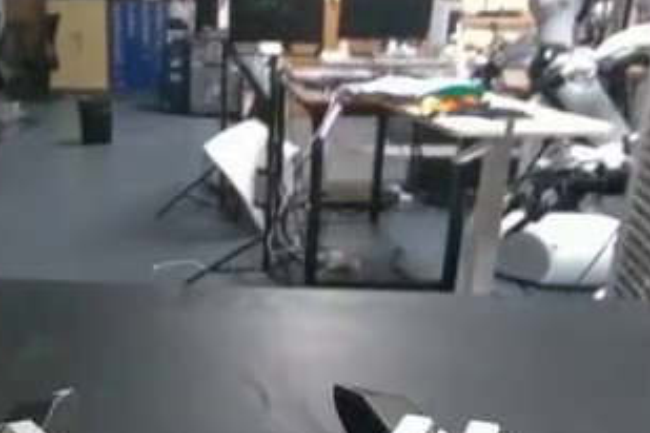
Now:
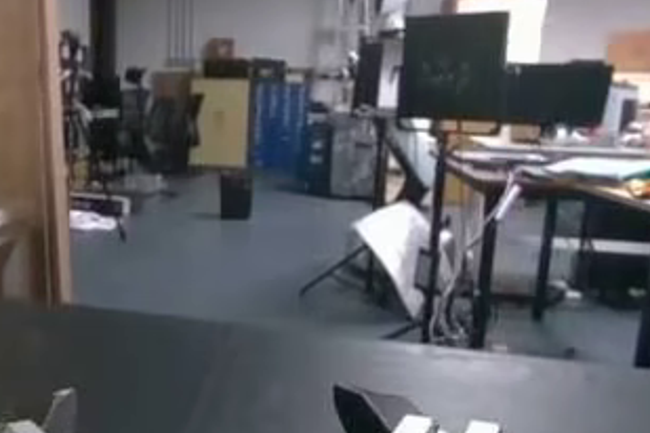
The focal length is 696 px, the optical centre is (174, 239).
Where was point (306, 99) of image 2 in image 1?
[164, 16]
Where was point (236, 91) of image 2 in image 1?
[93, 10]
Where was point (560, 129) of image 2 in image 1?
[391, 42]
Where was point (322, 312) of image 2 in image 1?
[177, 233]
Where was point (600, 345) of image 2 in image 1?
[427, 244]
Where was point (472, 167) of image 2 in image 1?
[303, 86]
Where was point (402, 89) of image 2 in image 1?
[232, 13]
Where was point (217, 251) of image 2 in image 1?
[77, 178]
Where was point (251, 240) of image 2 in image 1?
[111, 165]
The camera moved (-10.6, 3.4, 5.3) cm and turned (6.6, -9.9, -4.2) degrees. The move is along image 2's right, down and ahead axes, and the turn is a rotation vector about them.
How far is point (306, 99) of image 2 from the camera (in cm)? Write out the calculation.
Same point in image 1: (164, 16)
Lens distortion: small
Corrected for the turn = (164, 16) rotated by (-6.6, 9.9, 4.2) degrees = (297, 103)
Shift in x = 297 - 306 = -9 px, too small to triangulate
Depth ≈ 770.1 cm
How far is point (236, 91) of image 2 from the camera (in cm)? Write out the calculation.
Same point in image 1: (93, 10)
Lens distortion: small
Corrected for the turn = (93, 10) rotated by (-6.6, 9.9, 4.2) degrees = (228, 96)
Shift in x = 228 - 236 = -8 px, too small to triangulate
Depth ≈ 777.7 cm
